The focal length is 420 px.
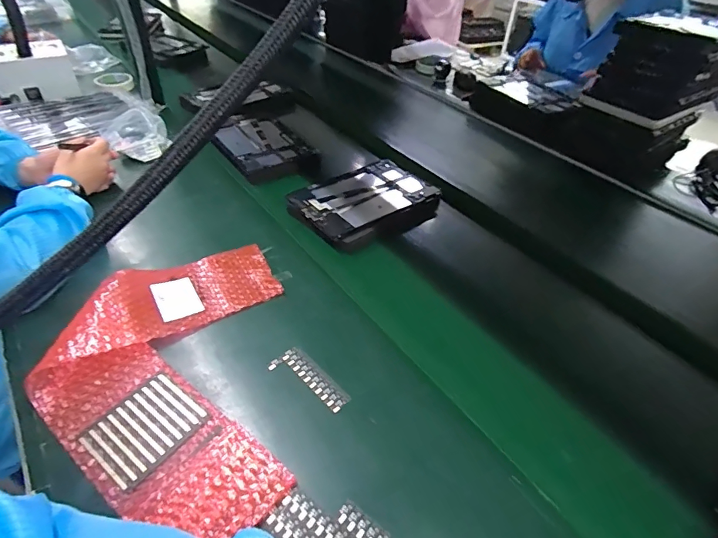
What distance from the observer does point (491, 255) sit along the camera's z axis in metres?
0.72

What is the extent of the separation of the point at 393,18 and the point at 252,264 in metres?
1.10

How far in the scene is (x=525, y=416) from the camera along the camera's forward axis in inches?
17.76

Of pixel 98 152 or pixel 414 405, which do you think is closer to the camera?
pixel 414 405

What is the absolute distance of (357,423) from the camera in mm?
456

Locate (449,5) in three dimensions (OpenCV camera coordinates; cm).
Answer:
(31.9, -92.8, 150.2)

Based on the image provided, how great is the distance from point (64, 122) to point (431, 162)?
797mm

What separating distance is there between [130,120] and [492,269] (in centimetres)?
73.8

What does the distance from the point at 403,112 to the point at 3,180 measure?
84.7 centimetres

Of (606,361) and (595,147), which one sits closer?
(606,361)

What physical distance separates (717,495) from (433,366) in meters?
0.30

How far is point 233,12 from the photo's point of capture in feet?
5.62

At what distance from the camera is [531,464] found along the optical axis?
0.43 m

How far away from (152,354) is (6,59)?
2.933 ft

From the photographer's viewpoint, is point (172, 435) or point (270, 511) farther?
point (172, 435)

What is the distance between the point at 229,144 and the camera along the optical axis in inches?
33.35

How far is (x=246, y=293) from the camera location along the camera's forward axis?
0.57 meters

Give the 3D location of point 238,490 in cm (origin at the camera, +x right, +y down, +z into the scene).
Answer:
(-11.0, 20.4, 38.9)

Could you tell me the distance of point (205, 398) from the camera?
0.46m

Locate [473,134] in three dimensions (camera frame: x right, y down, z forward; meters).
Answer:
(0.292, -0.343, 1.086)

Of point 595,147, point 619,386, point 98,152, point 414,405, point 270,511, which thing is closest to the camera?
point 270,511

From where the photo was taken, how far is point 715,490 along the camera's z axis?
42.4cm

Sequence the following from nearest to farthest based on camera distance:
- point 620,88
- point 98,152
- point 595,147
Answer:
1. point 98,152
2. point 620,88
3. point 595,147
